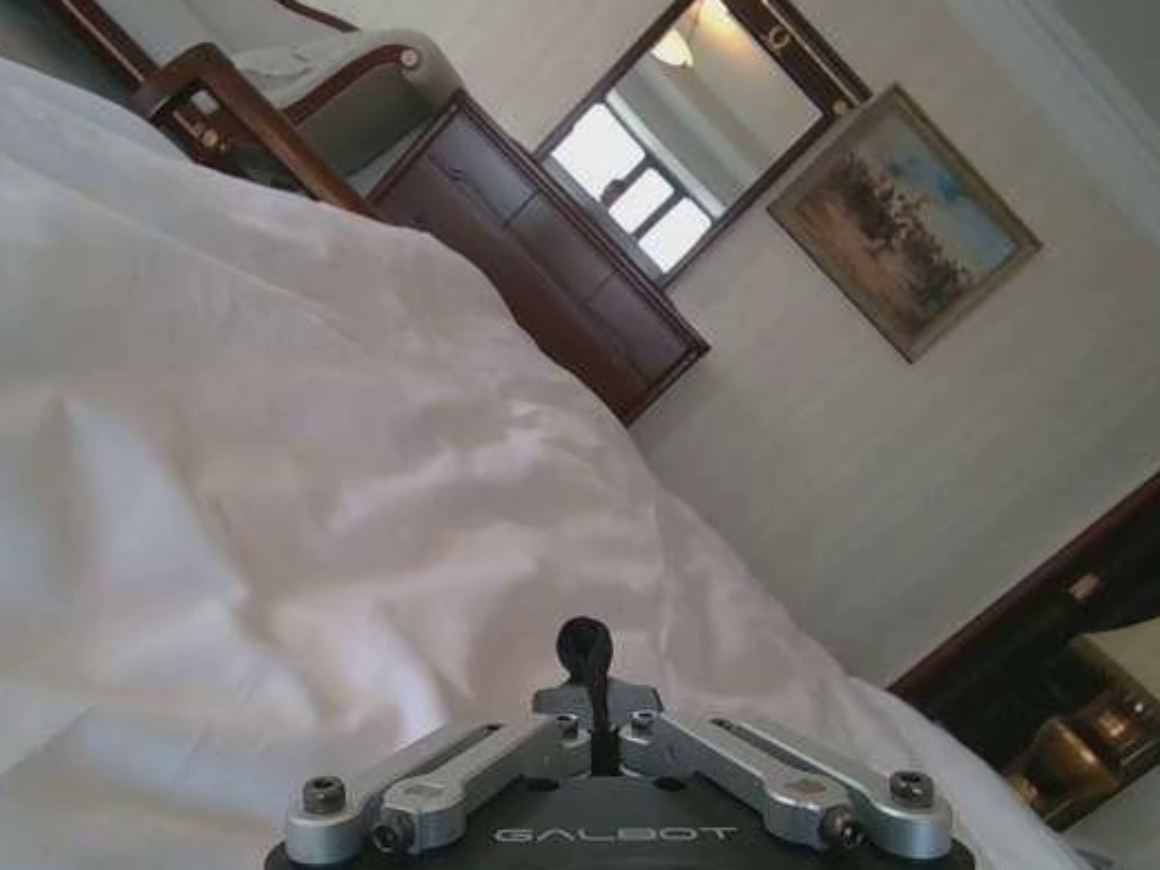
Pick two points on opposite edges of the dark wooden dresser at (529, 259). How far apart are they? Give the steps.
True size ≈ 111.6 cm
Endpoints: (416, 146), (662, 392)
Apparent size = sqrt((662 - 416)^2 + (392 - 146)^2) = 348 px
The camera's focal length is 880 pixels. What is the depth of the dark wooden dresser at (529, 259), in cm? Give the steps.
Distance = focal length * true size / apparent size = 880 * 111.6 / 348 = 282.2 cm
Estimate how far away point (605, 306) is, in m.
2.846
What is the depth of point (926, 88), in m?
3.071
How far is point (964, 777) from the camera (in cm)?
129.6
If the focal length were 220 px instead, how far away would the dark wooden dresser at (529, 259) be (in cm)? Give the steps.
Distance = focal length * true size / apparent size = 220 * 111.6 / 348 = 70.6 cm
